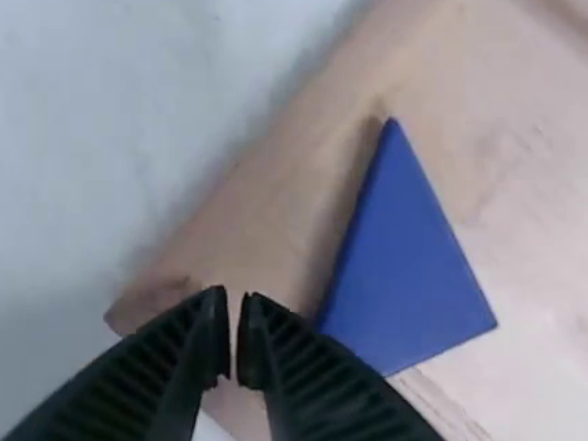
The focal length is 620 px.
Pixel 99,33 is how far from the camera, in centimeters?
13.8 cm from the camera.
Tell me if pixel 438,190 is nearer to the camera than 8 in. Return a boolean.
True
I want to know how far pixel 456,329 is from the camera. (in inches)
Pixel 456,329 sits about 5.5 in away.
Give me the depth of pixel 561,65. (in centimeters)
It's 13.9 cm away.
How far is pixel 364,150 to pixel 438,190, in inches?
Around 0.7 in, point to point.
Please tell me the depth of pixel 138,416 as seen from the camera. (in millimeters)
92 mm, roughly.
